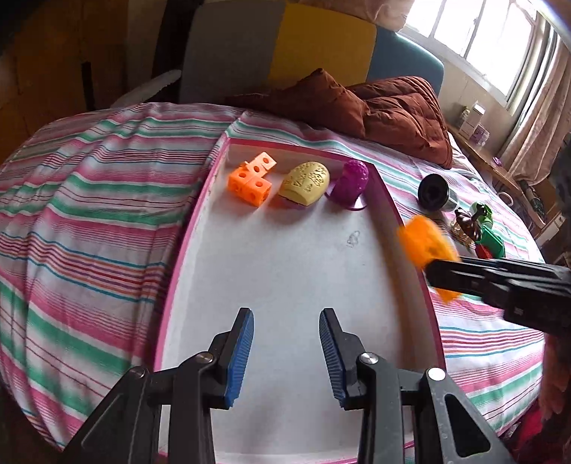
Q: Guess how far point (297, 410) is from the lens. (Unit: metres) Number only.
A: 0.114
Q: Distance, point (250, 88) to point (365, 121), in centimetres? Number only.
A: 62.6
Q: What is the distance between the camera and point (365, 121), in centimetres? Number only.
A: 39.4
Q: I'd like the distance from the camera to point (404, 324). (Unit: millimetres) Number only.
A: 166
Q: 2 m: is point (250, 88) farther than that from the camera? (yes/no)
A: No
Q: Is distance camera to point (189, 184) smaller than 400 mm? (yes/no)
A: Yes
